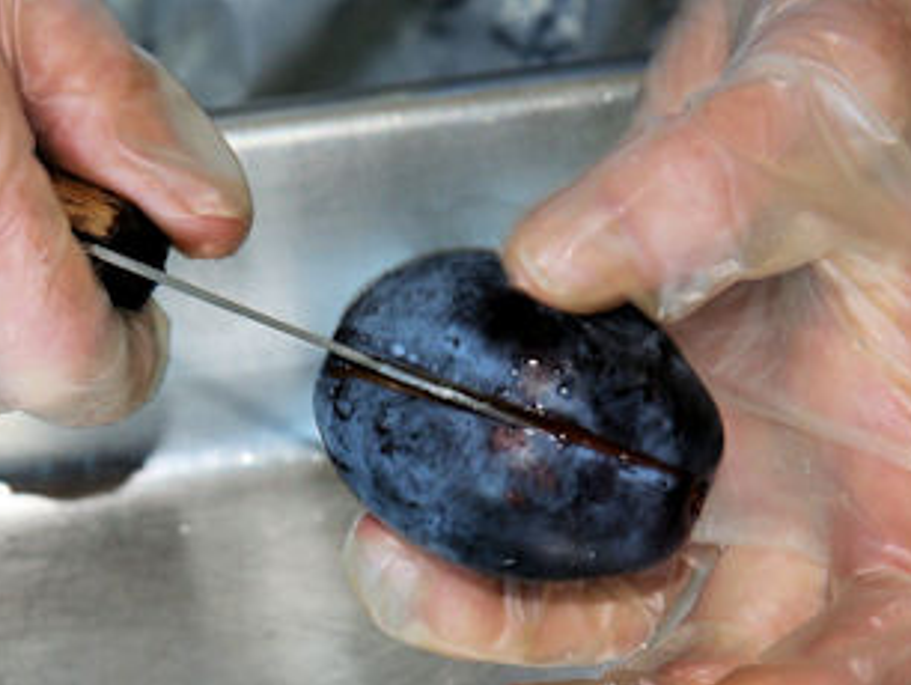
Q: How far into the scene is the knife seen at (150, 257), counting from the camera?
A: Approx. 33 centimeters
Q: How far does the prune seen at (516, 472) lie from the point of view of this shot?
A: Approx. 30 centimeters
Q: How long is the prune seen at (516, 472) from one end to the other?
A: Approx. 4 centimeters
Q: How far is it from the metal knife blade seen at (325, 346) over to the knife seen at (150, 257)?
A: Approx. 3 centimeters
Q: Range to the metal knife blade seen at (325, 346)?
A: Approx. 31 centimeters
